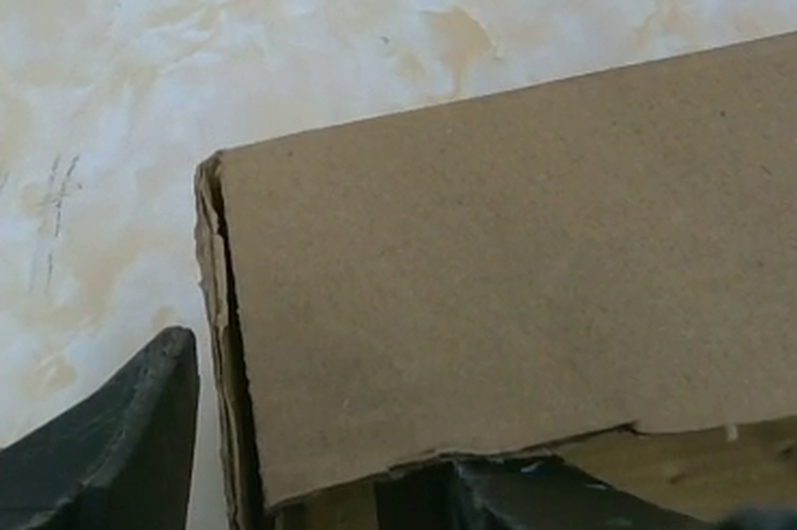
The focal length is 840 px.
- Tell me the sideways offset of the cardboard located at (673, 246) relative to the end effector.
- right 43 millimeters
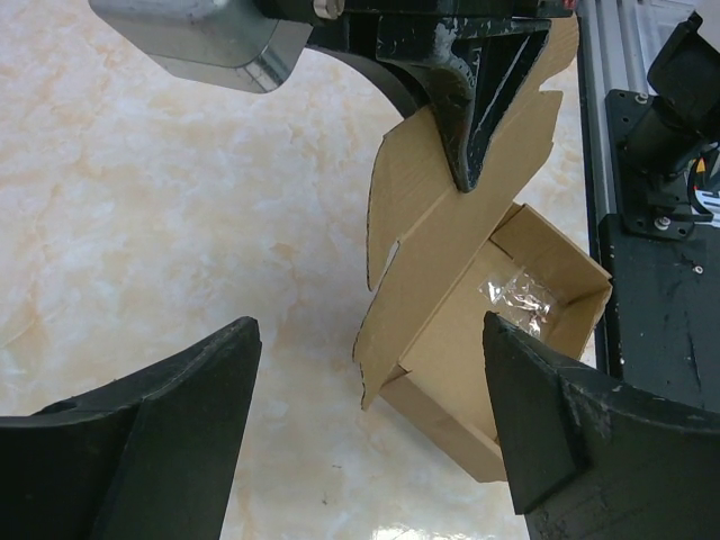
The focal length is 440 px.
- Tell me the sideways offset of the cardboard located at (416, 325) relative to the end effector.
- right 26 millimeters
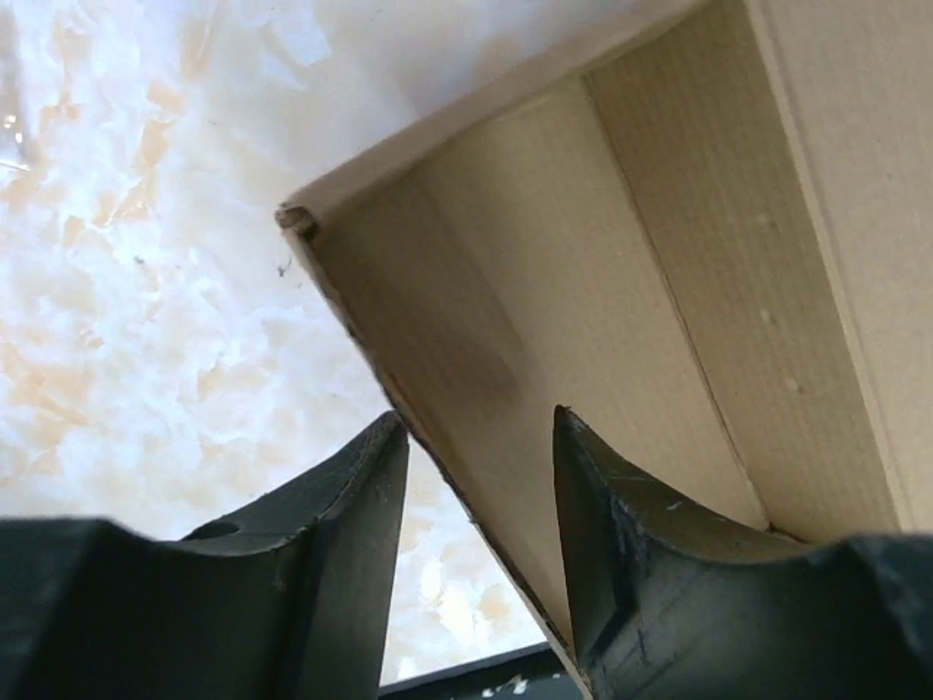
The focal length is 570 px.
- Tell me the sideways offset of the cardboard located at (665, 232) relative to the end effector.
- right 56 millimeters
